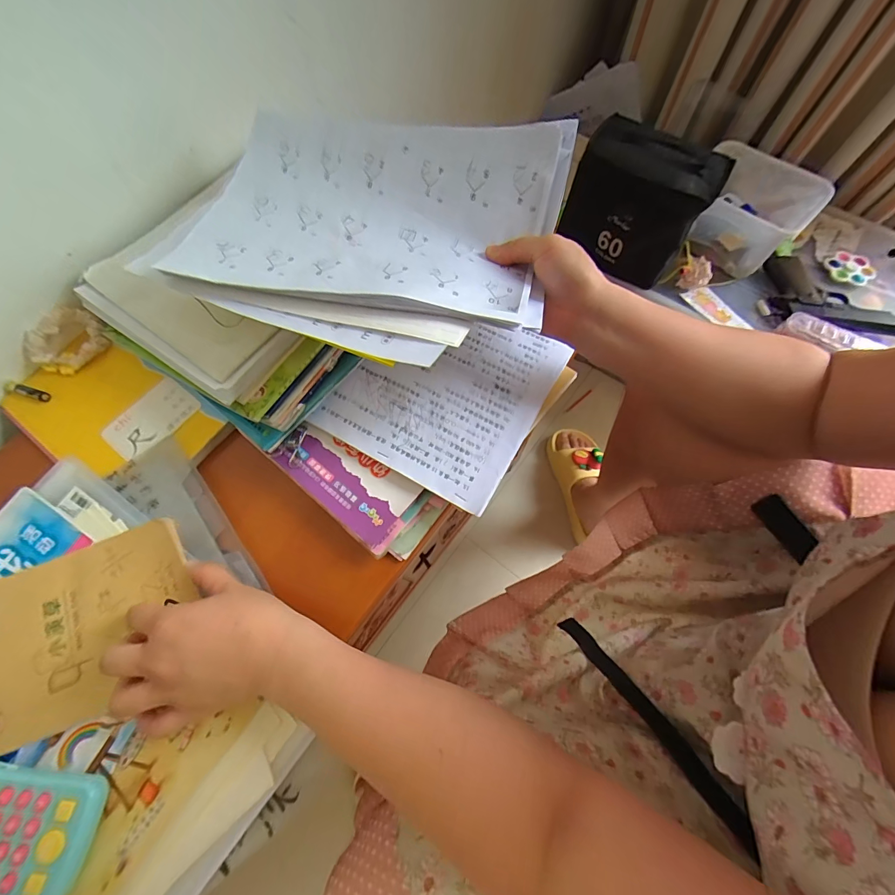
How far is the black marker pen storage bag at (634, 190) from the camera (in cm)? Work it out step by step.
Edge pixels: (668, 134), (611, 277)
Physical size ≈ 23.7 cm
Size in the image = √((668 - 611)² + (277 - 134)²) = 154 px
Focal length ≈ 400 px
Depth = focal length × physical size / size in the image = 400 × 23.7 / 154 = 61.6 cm
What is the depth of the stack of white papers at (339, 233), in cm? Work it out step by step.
Edge pixels: (154, 261), (541, 315)
Physical size ≈ 32.9 cm
Size in the image = √((541 - 154)² + (315 - 261)²) = 391 px
Depth = focal length × physical size / size in the image = 400 × 32.9 / 391 = 33.7 cm
